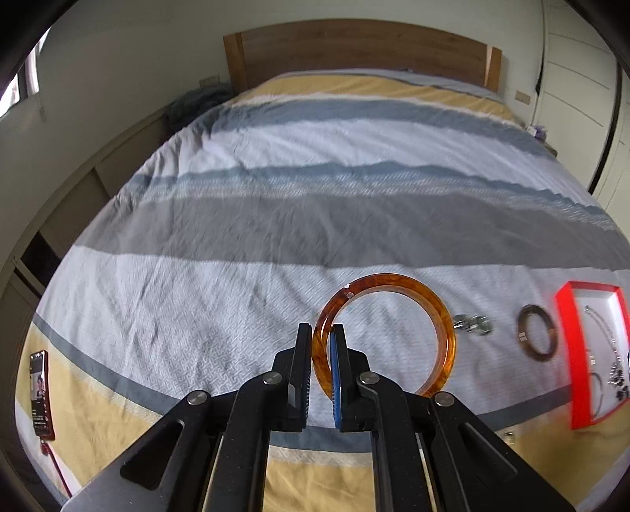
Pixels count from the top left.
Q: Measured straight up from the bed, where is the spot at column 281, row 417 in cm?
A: 14.8
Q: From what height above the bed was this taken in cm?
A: 22.5
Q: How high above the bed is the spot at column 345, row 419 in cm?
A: 14.7
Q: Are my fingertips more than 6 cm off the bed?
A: yes
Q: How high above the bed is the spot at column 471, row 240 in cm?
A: 0.0
